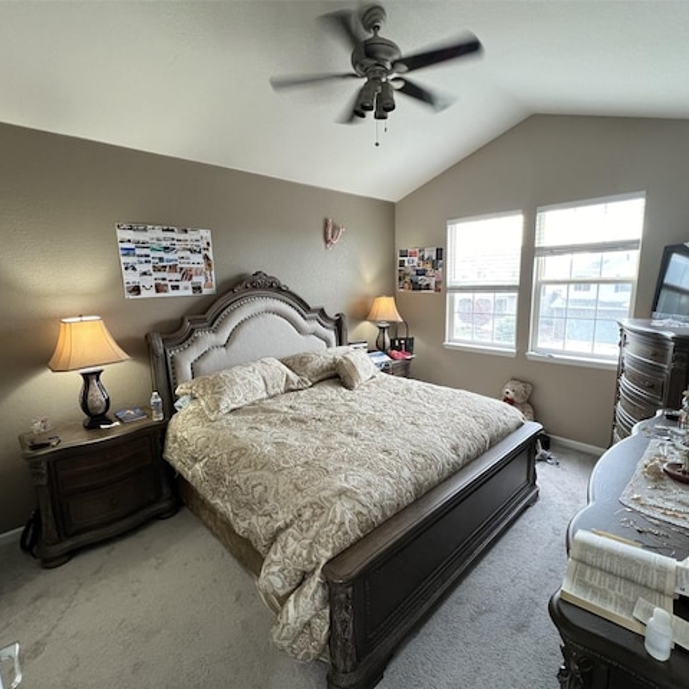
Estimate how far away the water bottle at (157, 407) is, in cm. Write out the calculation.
Opposite edges: (155, 391), (157, 420)
Physical span ~ 21.1 cm
Span in pixels = sqrt((157 - 155)**2 + (420 - 391)**2) = 29 px
Focal length ~ 380 px
Depth = focal length * physical span / span in pixels = 380 * 21.1 / 29 = 276.5 cm
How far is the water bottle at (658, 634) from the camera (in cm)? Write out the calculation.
Opposite edges: (660, 608), (658, 661)
Physical span ~ 11.5 cm
Span in pixels = sqrt((660 - 658)**2 + (661 - 608)**2) = 53 px
Depth = focal length * physical span / span in pixels = 380 * 11.5 / 53 = 82.5 cm
